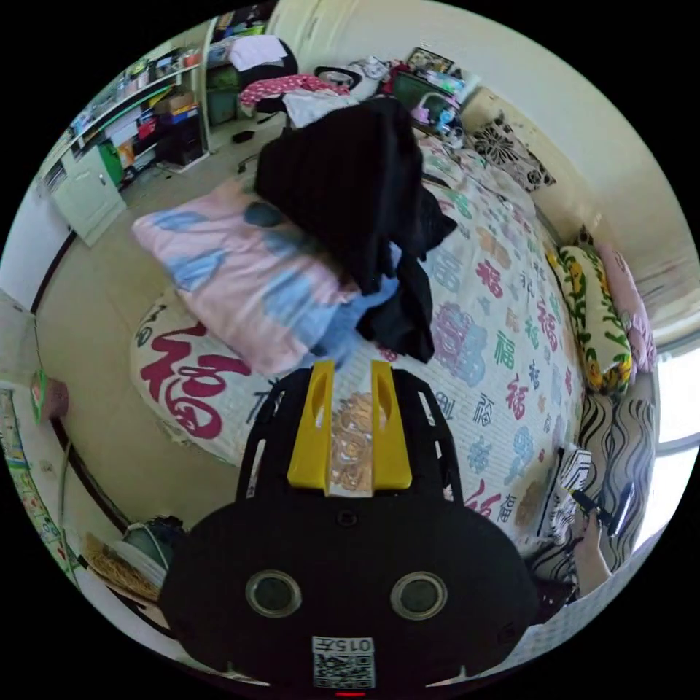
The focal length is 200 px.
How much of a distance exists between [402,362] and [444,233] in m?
0.326

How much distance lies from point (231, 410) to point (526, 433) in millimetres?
697

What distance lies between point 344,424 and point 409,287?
0.244 metres

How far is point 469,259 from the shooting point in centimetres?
48.6

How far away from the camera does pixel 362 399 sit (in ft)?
1.079

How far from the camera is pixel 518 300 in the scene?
1.720 feet

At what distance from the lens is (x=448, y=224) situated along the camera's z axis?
40.6cm

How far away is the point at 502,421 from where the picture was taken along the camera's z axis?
396mm

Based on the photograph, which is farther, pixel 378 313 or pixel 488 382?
pixel 488 382

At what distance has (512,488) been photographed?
15.25 inches

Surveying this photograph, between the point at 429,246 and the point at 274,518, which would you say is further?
the point at 429,246

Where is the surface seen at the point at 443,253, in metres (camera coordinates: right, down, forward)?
(0.231, -0.263, 0.457)

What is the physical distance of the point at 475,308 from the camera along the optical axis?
1.451ft

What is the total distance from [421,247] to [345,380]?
1.019 feet

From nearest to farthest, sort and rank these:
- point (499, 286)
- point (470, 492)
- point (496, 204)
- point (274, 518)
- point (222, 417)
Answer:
point (274, 518), point (222, 417), point (470, 492), point (499, 286), point (496, 204)

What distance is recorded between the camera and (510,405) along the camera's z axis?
16.38 inches

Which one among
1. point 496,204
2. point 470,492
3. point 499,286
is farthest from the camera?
point 496,204

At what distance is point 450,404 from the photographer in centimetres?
36.6

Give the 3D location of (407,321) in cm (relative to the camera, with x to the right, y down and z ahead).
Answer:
(9.1, -5.9, 33.2)

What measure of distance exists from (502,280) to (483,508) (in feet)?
2.117

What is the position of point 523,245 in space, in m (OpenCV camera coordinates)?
(0.789, -0.516, 0.669)

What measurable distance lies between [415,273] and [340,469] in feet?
1.148
